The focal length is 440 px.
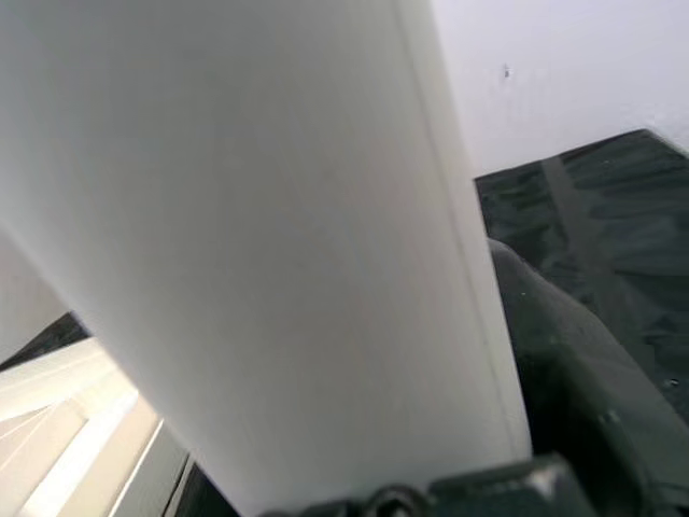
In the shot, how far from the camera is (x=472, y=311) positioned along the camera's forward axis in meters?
0.059

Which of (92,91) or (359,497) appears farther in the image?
(359,497)

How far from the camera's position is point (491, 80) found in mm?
512

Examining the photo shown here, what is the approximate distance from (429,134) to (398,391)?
34 mm

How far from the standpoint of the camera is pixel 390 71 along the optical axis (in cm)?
4.8

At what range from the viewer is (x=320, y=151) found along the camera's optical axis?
4.8 cm

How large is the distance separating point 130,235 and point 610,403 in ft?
0.229

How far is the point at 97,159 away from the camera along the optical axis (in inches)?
1.85

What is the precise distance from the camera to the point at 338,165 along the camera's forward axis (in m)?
0.048

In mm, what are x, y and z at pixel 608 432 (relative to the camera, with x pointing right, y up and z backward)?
(38, -26, -63)

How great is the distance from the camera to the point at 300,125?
0.155ft

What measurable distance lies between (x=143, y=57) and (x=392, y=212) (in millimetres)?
31

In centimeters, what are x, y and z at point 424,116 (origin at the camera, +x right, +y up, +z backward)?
(0.9, 1.6, -5.0)

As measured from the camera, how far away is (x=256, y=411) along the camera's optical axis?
0.061 m

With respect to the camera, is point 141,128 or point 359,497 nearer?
point 141,128

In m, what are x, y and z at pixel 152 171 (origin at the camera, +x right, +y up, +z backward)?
(-0.021, 0.009, -0.047)

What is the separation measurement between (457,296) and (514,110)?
1.764 feet

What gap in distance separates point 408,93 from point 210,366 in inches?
1.65

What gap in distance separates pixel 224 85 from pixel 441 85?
25mm

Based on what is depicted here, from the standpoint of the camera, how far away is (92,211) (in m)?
0.049
